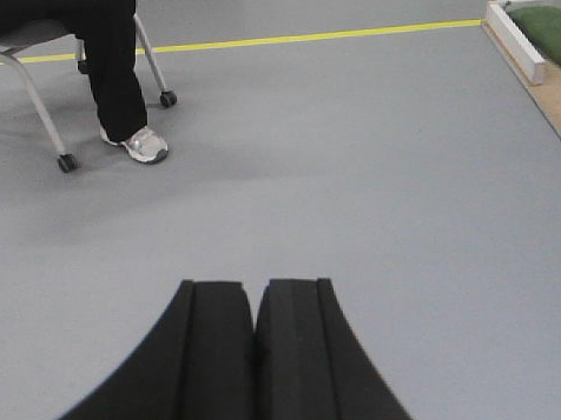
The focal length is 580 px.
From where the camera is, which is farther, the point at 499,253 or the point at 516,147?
the point at 516,147

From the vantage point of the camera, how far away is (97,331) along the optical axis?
128.0 cm

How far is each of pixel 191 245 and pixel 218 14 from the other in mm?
1586

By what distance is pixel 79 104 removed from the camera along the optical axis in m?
2.12

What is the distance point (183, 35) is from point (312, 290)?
8.286ft

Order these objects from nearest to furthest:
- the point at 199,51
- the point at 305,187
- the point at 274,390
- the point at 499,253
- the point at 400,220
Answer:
the point at 274,390 → the point at 499,253 → the point at 400,220 → the point at 305,187 → the point at 199,51

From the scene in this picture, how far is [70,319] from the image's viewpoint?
4.301 feet

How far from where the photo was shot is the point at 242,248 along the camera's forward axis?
4.730ft

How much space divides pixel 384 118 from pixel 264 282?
2.509 ft

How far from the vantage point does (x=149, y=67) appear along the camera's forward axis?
2.31 m

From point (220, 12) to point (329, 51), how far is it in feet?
2.38

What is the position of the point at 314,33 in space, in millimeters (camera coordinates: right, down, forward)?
(142, -742, 2414)

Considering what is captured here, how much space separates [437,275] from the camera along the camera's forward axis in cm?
131.9

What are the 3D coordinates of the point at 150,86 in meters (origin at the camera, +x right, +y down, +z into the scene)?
(-0.493, -0.469, 2.171)

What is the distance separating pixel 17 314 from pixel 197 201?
1.733 ft

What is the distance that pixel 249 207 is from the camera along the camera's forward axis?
5.133 feet

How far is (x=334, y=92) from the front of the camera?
2.00 metres

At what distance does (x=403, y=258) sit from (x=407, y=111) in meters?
0.66

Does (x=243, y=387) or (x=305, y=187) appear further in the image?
(x=305, y=187)

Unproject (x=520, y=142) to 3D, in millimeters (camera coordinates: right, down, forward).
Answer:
(674, -191, 1670)

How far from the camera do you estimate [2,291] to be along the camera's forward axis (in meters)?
1.40

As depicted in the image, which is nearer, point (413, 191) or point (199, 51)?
point (413, 191)

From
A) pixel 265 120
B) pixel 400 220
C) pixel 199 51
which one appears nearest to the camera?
pixel 400 220
